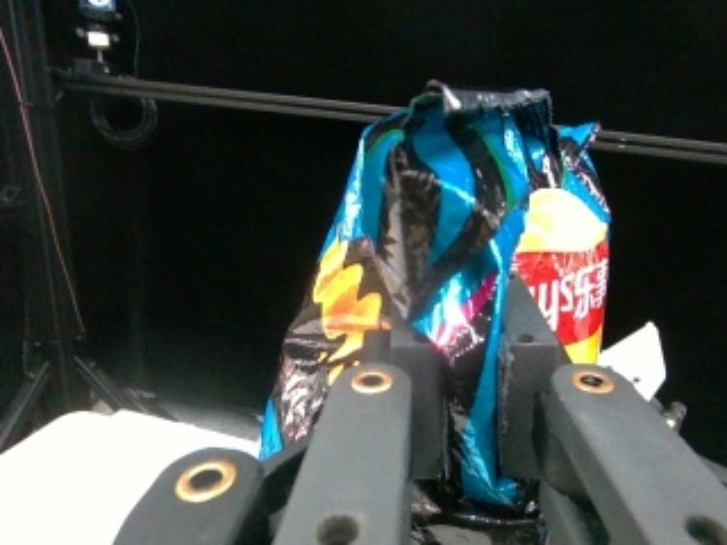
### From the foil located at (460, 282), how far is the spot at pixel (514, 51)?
108.7 centimetres

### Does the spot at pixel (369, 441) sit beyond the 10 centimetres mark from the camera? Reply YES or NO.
NO

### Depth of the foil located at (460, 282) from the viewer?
8.4 centimetres

